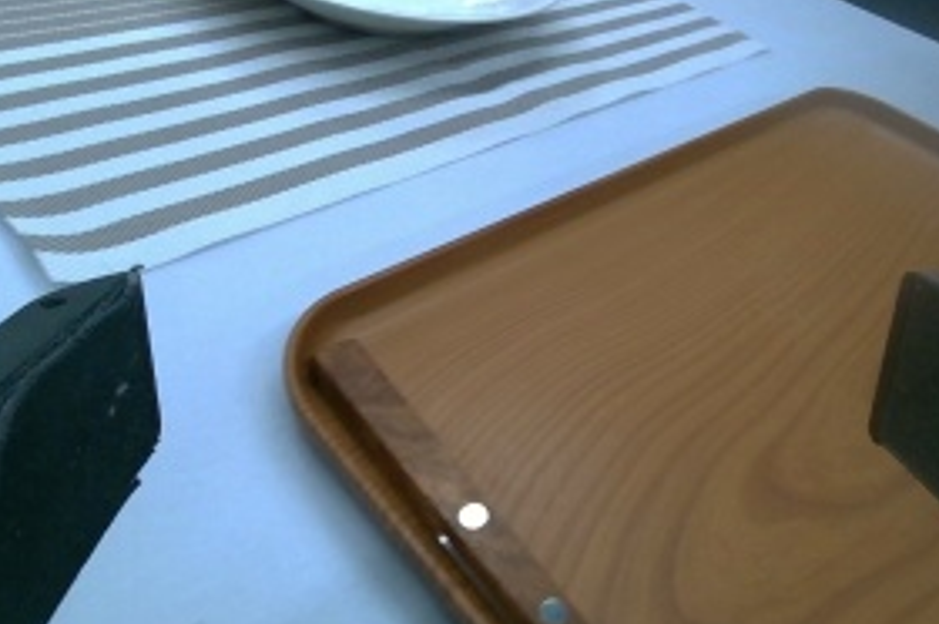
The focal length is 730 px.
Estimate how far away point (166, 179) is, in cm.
25.9
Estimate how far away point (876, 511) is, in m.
0.20
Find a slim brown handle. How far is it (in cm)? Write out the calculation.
Position in the image: (511, 582)
Edges: (430, 522), (474, 486)
Span in pixels = √((474 − 430)² + (522 − 486)²) = 57 px
True span ≈ 1.3 cm
Distance from the camera = focal length × true span / span in pixels = 730 × 1.3 / 57 = 16.6 cm
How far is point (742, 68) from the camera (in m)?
0.44
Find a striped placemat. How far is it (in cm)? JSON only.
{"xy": [162, 112], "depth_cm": 29.0}
